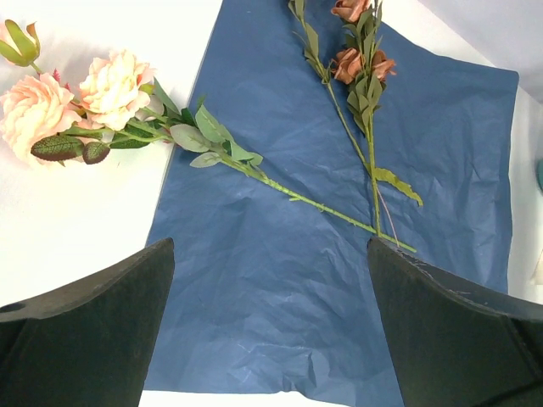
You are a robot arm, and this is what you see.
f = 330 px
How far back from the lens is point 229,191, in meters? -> I'd estimate 0.353 meters.
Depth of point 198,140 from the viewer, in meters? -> Estimated at 0.309 meters.
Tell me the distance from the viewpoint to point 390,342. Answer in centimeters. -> It's roughly 12.2 centimeters from the lens.
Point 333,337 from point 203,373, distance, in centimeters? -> Roughly 14.7 centimeters.
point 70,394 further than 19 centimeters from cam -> Nope
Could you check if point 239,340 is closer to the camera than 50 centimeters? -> Yep
